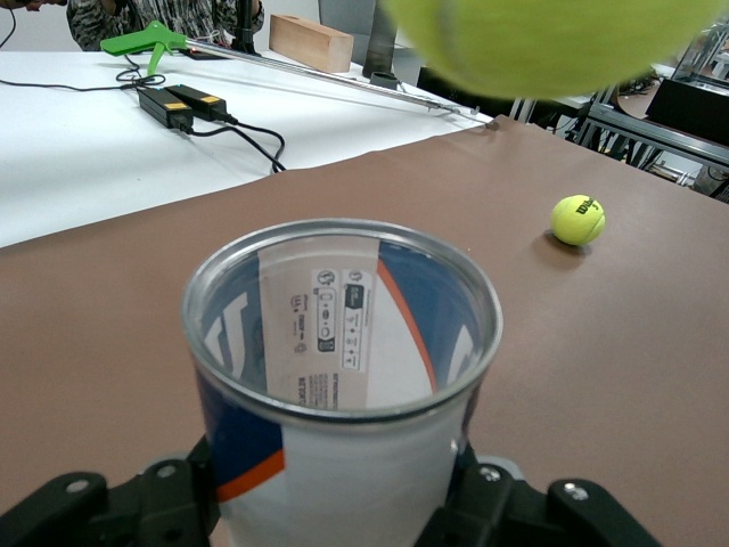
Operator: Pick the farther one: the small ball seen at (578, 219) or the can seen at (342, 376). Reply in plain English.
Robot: The small ball, it's more distant.
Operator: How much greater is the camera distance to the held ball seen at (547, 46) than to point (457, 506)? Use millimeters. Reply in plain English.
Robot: 69mm, approximately.
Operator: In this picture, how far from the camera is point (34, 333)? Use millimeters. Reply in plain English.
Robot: I'd estimate 333mm.
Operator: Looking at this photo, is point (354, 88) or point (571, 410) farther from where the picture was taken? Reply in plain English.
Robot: It's point (354, 88).
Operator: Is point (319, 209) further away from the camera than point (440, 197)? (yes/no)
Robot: no
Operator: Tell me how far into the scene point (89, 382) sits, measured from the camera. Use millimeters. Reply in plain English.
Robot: That's 308mm.
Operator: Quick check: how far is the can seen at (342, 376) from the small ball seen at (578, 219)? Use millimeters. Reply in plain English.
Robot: Around 510mm.
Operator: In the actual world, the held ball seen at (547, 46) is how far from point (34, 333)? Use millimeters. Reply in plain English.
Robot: roughly 385mm
